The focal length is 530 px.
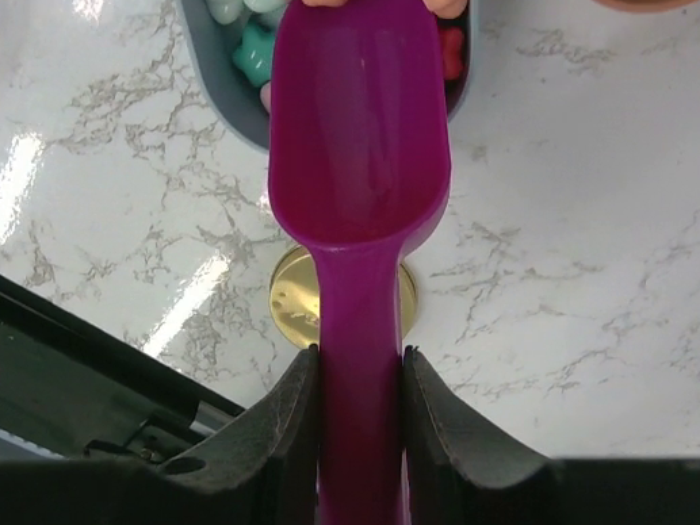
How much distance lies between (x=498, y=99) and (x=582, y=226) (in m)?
0.082

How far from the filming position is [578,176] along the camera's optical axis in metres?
0.252

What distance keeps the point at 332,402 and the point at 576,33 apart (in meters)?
0.183

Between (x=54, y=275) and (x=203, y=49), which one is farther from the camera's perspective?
(x=54, y=275)

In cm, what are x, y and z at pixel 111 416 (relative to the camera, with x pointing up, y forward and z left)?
(-11.4, 39.1, 17.6)

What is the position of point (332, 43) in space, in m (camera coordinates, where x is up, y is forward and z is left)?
(0.067, 0.167, 0.005)

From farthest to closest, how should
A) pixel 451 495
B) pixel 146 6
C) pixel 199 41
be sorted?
pixel 146 6 → pixel 199 41 → pixel 451 495

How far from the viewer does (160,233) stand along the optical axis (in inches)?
11.61

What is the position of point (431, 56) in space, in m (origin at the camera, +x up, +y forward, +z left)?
(0.062, 0.161, -0.025)

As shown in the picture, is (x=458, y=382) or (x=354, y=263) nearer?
(x=354, y=263)

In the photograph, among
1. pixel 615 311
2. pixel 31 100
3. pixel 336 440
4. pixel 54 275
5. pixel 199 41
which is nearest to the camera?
pixel 336 440

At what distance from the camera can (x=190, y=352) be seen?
1.142ft

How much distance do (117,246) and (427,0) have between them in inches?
8.52

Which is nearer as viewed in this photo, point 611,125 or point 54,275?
point 611,125

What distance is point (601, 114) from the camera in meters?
0.234

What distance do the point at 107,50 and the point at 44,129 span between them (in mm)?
57

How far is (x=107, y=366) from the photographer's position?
370 mm

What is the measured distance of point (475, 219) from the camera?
27.1 centimetres

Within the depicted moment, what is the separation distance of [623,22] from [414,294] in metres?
0.162

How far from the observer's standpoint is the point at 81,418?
395 mm

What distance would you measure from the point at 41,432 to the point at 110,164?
0.252 meters

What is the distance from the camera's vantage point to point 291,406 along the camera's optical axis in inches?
3.89

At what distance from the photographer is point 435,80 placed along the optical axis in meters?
0.157
